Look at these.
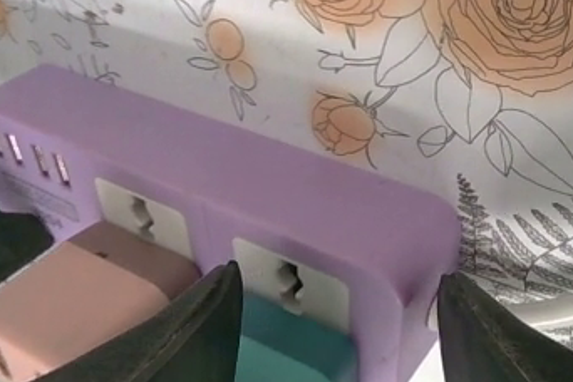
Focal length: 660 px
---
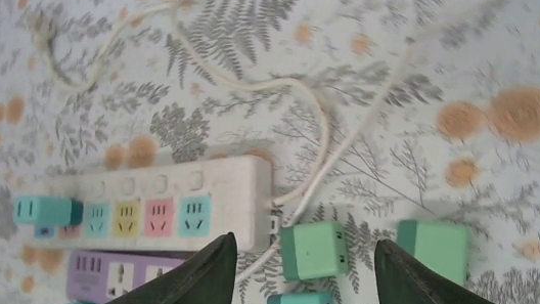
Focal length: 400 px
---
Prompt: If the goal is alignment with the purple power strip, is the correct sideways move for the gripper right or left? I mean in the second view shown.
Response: left

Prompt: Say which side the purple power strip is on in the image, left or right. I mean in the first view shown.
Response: right

